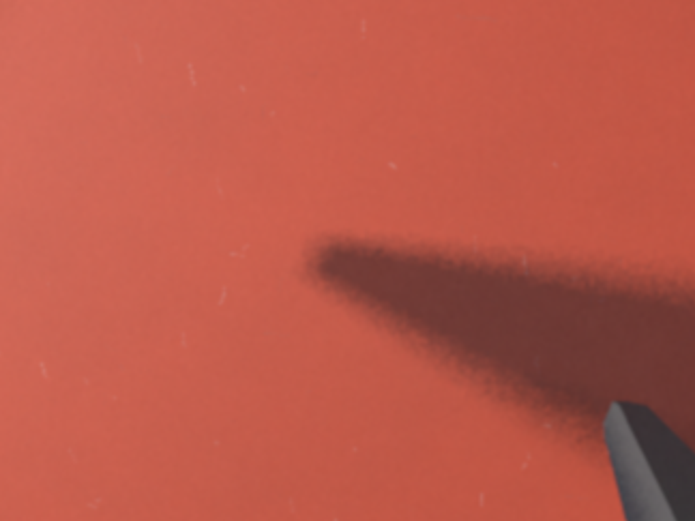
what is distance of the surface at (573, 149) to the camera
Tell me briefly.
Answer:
Roughly 5.5 in.
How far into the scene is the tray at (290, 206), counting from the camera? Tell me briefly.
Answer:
About 5.7 in from the camera.
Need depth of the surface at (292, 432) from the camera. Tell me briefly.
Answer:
Close to 6.4 in.
